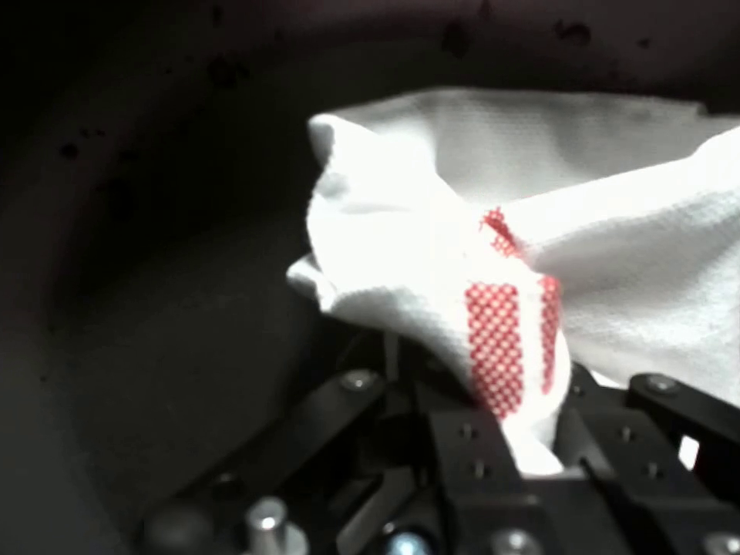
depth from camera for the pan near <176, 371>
18.6 cm
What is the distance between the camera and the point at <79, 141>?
15.9 cm
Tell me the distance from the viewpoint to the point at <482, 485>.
8.4 cm
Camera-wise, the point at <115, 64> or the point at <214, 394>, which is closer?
the point at <115, 64>
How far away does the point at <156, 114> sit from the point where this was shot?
16.3 cm
